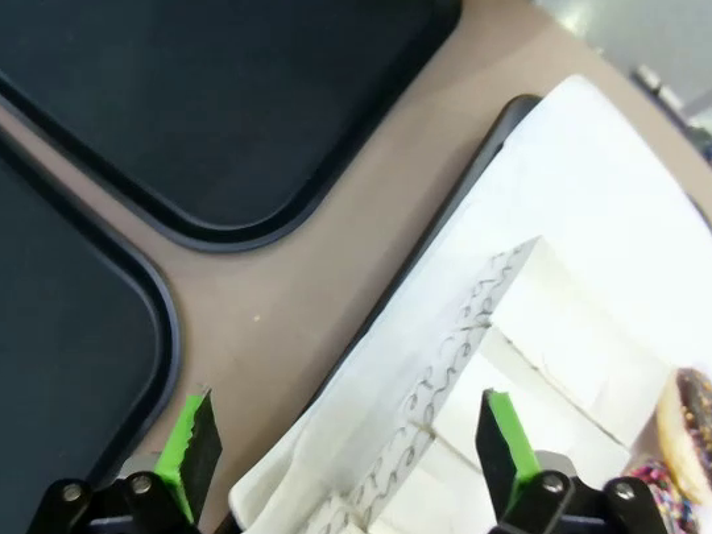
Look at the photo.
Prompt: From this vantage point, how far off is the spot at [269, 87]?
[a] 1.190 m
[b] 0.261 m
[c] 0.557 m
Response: [b] 0.261 m

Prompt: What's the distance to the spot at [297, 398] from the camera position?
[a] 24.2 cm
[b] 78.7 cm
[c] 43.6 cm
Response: [a] 24.2 cm

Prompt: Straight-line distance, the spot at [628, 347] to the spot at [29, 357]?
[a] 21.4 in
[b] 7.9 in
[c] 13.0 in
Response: [c] 13.0 in

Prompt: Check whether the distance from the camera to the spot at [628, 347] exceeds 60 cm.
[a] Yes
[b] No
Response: [b] No

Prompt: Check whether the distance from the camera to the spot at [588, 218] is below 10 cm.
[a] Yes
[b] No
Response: [b] No

